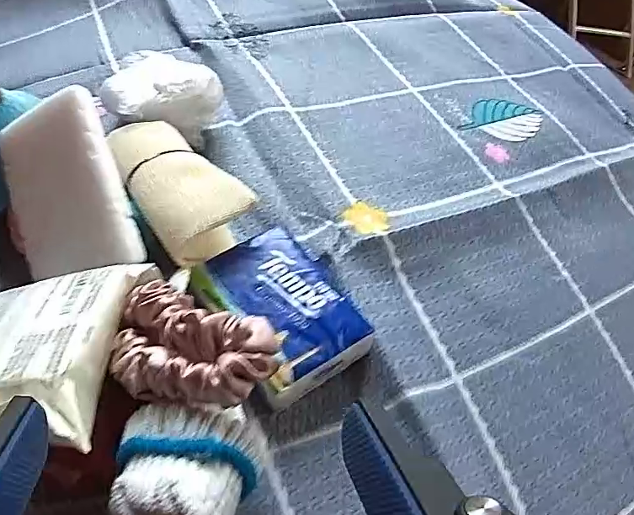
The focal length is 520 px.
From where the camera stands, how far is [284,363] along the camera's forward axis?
0.206m

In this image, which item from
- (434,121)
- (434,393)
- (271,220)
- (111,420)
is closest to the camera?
(111,420)

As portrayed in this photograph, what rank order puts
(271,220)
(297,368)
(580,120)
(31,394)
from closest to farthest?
(31,394), (297,368), (271,220), (580,120)

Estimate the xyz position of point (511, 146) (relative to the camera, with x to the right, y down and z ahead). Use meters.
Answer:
(0.146, -0.080, 0.357)

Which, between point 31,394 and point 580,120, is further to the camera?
point 580,120

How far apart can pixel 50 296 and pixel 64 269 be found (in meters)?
0.033

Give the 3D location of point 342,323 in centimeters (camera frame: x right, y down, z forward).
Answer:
(1.1, 2.8, 22.2)

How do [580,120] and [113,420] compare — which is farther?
[580,120]

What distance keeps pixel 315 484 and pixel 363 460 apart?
11.0 cm

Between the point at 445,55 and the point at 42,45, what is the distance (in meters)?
0.352

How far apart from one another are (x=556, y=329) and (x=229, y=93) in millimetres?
262

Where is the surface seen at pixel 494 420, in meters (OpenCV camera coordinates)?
(0.088, 0.075, 0.229)

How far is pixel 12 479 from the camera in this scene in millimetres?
78

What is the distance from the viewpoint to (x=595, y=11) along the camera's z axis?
152.0cm

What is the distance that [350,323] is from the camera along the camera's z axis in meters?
0.223

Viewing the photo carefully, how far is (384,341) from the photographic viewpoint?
0.789ft

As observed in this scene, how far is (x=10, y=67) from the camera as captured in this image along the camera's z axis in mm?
356

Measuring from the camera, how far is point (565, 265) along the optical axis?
0.295 m

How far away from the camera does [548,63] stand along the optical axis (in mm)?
444

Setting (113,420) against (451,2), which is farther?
(451,2)

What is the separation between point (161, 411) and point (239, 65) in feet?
0.940

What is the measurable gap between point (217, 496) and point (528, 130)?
0.341 meters

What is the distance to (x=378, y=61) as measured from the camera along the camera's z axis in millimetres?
399
